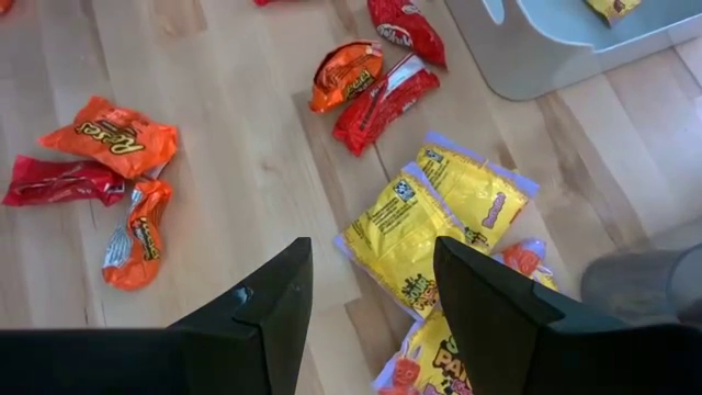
So how far away from us is the yellow packets seen at [440, 224] in this picture?
Options: 114 millimetres | 59 millimetres | 220 millimetres
220 millimetres
Distance of point [122, 195] from the lens?
Options: 63 millimetres | 124 millimetres | 482 millimetres | 245 millimetres
245 millimetres
From the camera's point of view, is point [438, 346] or point [227, 76] farther away?
Options: point [227, 76] | point [438, 346]
point [227, 76]
Estimate depth: point [389, 304].
Options: 155 millimetres | 234 millimetres | 103 millimetres | 68 millimetres
234 millimetres
